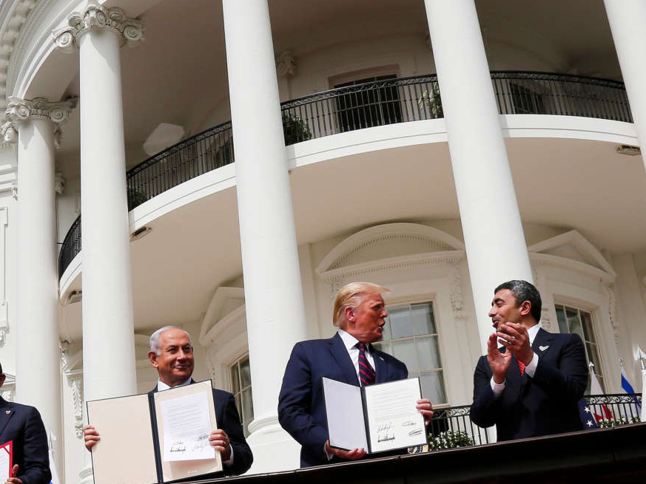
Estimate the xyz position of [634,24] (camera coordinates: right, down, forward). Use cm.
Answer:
(420, -293, 1268)

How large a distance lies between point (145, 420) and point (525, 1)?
533 inches

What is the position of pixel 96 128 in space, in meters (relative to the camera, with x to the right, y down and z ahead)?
(-3.30, -1.66, 13.74)

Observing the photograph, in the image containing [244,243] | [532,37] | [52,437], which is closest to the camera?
[244,243]

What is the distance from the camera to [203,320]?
17.6 m

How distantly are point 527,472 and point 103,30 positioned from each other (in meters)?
12.0

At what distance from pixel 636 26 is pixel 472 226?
398 cm

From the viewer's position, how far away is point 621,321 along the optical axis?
652 inches

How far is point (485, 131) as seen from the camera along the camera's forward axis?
11532mm

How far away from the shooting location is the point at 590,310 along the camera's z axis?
1619cm

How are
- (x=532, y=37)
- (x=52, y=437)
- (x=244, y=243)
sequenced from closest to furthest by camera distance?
(x=244, y=243) → (x=52, y=437) → (x=532, y=37)

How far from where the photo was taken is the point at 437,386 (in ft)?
48.4

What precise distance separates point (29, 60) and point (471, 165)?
8.50 meters

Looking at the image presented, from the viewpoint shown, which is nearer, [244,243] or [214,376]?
[244,243]

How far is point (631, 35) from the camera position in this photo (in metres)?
12.7

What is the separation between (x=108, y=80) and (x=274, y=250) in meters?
4.56

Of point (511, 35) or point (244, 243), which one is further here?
point (511, 35)

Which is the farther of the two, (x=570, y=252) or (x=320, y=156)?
(x=570, y=252)

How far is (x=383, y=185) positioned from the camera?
1417 centimetres

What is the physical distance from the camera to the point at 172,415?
4.96m

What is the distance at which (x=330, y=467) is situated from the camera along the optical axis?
397cm

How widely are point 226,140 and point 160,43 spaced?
2165mm

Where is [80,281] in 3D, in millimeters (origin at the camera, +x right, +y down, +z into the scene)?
(-3963, 652, 15410)
